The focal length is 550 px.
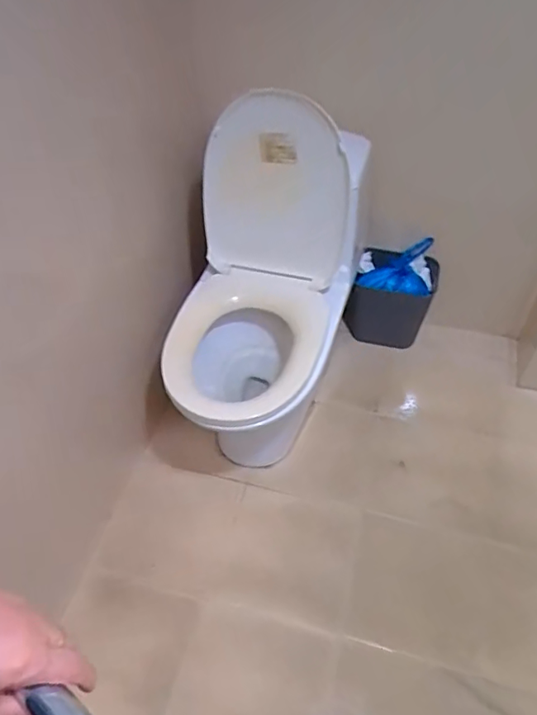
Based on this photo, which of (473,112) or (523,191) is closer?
(473,112)

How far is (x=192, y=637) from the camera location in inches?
46.38

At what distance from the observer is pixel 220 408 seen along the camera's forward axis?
112.1cm

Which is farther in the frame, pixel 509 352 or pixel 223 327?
pixel 509 352

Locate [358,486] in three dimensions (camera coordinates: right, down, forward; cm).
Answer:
(23.7, 34.2, 144.8)

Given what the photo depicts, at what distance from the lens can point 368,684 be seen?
3.674 ft

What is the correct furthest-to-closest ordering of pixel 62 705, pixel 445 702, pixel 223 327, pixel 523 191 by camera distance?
pixel 523 191, pixel 223 327, pixel 445 702, pixel 62 705

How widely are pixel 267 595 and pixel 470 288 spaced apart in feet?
3.48

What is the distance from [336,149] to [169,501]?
932 millimetres

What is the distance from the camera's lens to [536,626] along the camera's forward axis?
1183 mm

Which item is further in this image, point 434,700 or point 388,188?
point 388,188

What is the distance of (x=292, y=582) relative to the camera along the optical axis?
1291mm

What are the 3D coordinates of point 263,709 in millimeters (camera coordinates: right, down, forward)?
(-11, 702, 1091)

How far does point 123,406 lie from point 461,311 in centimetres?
106.4

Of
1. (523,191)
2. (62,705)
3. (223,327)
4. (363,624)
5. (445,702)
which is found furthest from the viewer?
(523,191)

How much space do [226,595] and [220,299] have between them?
70.1 centimetres

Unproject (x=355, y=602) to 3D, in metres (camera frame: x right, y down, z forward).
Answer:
(0.199, 0.558, 1.249)

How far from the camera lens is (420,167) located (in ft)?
4.98

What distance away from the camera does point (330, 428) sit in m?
1.55

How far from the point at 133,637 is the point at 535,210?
1.47 metres

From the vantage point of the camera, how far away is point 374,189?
59.40 inches

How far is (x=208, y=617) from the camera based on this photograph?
3.995 feet

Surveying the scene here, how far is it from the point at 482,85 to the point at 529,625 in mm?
1272
